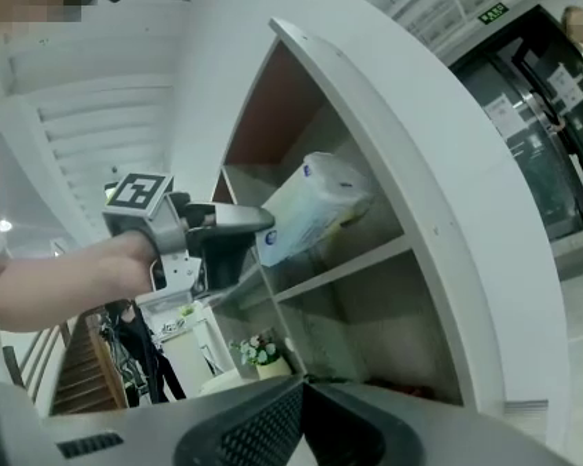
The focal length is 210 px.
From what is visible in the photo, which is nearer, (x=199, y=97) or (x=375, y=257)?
(x=375, y=257)

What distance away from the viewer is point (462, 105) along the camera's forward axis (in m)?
0.188

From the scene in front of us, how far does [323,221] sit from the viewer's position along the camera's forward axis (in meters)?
0.211

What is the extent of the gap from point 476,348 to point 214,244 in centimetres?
29.4

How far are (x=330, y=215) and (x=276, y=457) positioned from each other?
0.192 meters

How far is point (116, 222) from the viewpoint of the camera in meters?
0.188

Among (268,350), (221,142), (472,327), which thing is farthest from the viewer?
(221,142)

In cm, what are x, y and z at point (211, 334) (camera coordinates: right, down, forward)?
(-86.5, 104.3, 195.5)

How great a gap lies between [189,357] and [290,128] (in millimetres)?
1865

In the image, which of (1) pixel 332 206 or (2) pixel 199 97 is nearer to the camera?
(1) pixel 332 206

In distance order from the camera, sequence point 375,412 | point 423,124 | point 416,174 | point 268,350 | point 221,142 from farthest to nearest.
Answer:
point 221,142
point 268,350
point 423,124
point 416,174
point 375,412

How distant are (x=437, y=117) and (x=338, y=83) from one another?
5.45 inches

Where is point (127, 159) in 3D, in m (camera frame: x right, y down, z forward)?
(-1.741, -0.849, 1.922)

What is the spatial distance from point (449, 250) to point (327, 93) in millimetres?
182

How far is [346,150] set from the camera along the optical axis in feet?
1.081

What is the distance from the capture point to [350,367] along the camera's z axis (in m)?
0.340

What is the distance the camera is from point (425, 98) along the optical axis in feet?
0.730

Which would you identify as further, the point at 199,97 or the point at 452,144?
the point at 199,97

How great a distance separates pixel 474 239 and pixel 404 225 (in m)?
0.147

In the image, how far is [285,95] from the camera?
306mm

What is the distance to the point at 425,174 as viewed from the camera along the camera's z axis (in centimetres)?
21.1

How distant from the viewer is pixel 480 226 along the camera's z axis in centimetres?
19.4

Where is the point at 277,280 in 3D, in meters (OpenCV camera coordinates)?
(-0.024, 0.081, 0.349)
